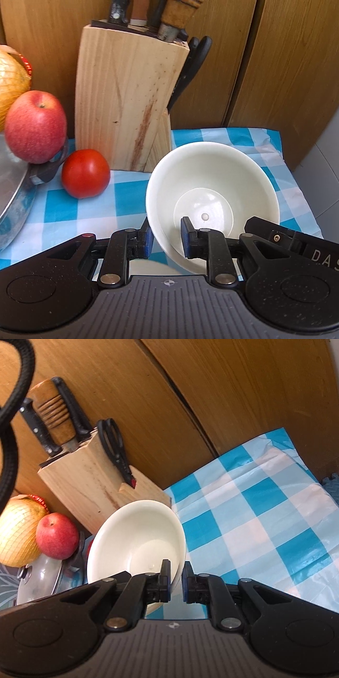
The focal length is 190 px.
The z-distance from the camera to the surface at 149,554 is 7 in.
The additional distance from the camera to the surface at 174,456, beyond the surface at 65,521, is 2 in.
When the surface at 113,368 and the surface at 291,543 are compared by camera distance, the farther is the surface at 113,368.
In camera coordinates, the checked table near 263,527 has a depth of 9 in.
